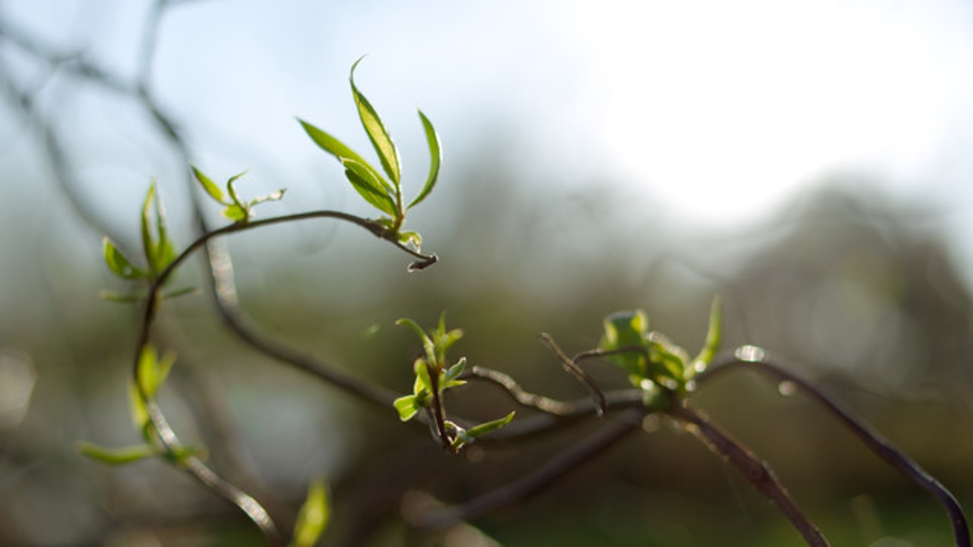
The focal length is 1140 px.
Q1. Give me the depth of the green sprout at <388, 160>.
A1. ~21.1 cm

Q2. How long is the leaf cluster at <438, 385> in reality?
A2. ~2.5 cm

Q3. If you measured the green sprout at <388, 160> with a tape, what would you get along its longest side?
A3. ~3.4 cm

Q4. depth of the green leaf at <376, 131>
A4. ~21.1 cm

